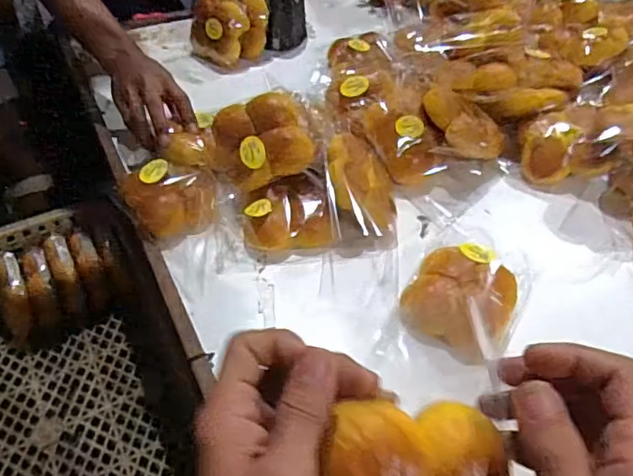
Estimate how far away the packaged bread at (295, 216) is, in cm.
63.5
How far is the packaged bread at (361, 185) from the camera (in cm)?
64.2
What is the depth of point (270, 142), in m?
0.634
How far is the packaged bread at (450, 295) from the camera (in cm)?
56.7
